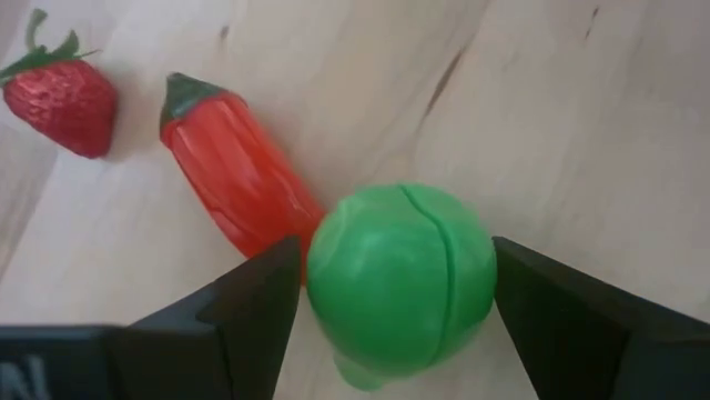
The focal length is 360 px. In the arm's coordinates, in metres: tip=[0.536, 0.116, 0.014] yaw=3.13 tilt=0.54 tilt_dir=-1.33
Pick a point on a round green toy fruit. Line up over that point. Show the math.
Round green toy fruit: pixel (403, 255)
Where the gripper would land: (388, 260)
Gap right in the image ≈ 0.004 m
Gap up in the image ≈ 0.001 m
Image right, in the arm's axes = (cos(yaw), sin(yaw)) = (cos(3.13), sin(3.13)) = (-1.000, 0.012)
Image up, in the arm's axes = (-sin(yaw), cos(yaw)) = (-0.012, -1.000)
Move = gap right · image right + gap up · image up = 0.004 · (-1.000, 0.012) + 0.001 · (-0.012, -1.000) = (-0.004, -0.001) m
Goal = tip + move = (0.536, 0.116) + (-0.004, -0.001) = (0.532, 0.115) m
Distance to move = √((-0.004)² + (-0.001)²) = 0.004 m
Lined up already (within 0.02 m)? 0.004 < 0.02, so yes
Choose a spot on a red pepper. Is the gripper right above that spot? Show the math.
Red pepper: pixel (262, 206)
Where the gripper would land: (388, 260)
Gap right in the image ≈ -0.039 m
Gap up in the image ≈ 0.017 m
Image right, in the arm's axes = (cos(yaw), sin(yaw)) = (cos(3.13), sin(3.13)) = (-1.000, 0.012)
Image up, in the arm's axes = (-sin(yaw), cos(yaw)) = (-0.012, -1.000)
Move = gap right · image right + gap up · image up = -0.039 · (-1.000, 0.012) + 0.017 · (-0.012, -1.000) = (0.039, -0.017) m
Goal = tip + move = (0.536, 0.116) + (0.039, -0.017) = (0.575, 0.099) m
Distance to move = √(0.039² + (-0.017)²) = 0.043 m
Lined up (within 0.02 m)? 0.043 ≥ 0.02, so no
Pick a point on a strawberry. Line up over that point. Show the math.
Strawberry: pixel (60, 96)
Where the gripper would land: (388, 260)
Gap right in the image ≈ -0.116 m
Gap up in the image ≈ 0.057 m
Image right, in the arm's axes = (cos(yaw), sin(yaw)) = (cos(3.13), sin(3.13)) = (-1.000, 0.012)
Image up, in the arm's axes = (-sin(yaw), cos(yaw)) = (-0.012, -1.000)
Move = gap right · image right + gap up · image up = -0.116 · (-1.000, 0.012) + 0.057 · (-0.012, -1.000) = (0.115, -0.058) m
Goal = tip + move = (0.536, 0.116) + (0.115, -0.058) = (0.651, 0.058) m
Distance to move = √(0.115² + (-0.058)²) = 0.129 m
Lined up already (within 0.02 m)? 0.129 ≥ 0.02, so no
